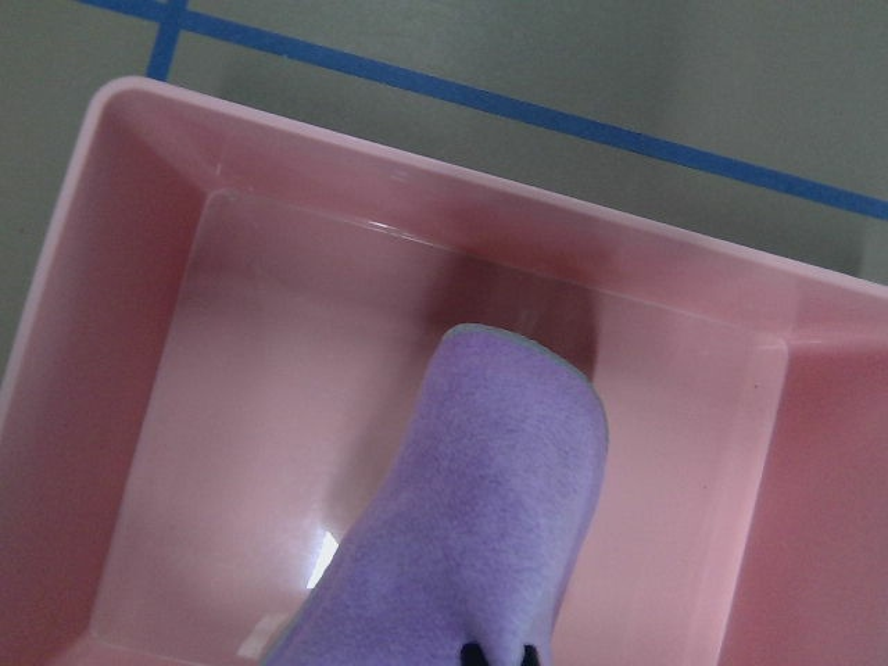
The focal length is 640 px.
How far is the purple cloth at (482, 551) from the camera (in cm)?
21.0
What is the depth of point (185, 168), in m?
0.272
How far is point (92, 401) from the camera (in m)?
0.252
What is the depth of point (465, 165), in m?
0.320
